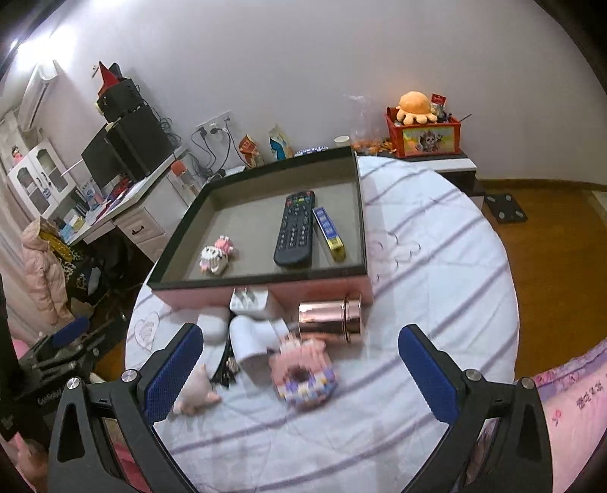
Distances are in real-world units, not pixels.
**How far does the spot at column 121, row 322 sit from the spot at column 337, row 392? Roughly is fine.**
roughly 19 cm

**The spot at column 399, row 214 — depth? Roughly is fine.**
roughly 28 cm

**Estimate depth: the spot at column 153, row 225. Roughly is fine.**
roughly 99 cm

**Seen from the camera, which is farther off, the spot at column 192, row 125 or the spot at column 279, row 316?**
the spot at column 192, row 125

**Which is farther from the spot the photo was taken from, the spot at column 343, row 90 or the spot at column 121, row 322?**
the spot at column 343, row 90

